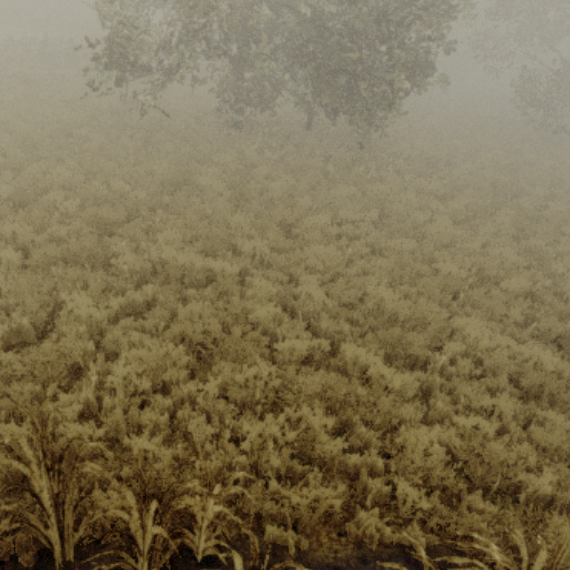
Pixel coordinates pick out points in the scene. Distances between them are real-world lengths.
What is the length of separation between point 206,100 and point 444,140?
1232 cm

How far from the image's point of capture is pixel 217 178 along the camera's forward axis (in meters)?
14.5

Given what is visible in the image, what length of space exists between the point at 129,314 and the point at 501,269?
847 cm

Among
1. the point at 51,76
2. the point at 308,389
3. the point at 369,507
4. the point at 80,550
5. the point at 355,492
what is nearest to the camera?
the point at 80,550

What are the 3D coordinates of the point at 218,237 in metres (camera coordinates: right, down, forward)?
(-1.44, -0.96, 10.47)

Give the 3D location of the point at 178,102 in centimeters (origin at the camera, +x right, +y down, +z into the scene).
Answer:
(-546, -909, 2540)

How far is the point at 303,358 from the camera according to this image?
734cm

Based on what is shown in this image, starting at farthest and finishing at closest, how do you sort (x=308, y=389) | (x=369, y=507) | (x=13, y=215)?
(x=13, y=215), (x=308, y=389), (x=369, y=507)

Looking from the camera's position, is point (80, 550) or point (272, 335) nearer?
point (80, 550)

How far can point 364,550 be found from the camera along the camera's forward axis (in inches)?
190

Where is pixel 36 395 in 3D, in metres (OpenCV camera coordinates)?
(-3.09, 1.38, 5.77)

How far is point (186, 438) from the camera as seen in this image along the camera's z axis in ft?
18.8

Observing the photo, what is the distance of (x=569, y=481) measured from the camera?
5.69 m

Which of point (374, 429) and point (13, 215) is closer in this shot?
point (374, 429)

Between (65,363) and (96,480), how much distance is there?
2207mm

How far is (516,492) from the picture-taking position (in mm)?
5813

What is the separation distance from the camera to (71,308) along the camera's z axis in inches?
278

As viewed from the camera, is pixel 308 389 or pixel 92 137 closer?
pixel 308 389

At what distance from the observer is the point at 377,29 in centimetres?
1564

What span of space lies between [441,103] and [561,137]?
38.1 feet

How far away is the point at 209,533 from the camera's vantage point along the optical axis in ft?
14.1

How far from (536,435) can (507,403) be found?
732mm
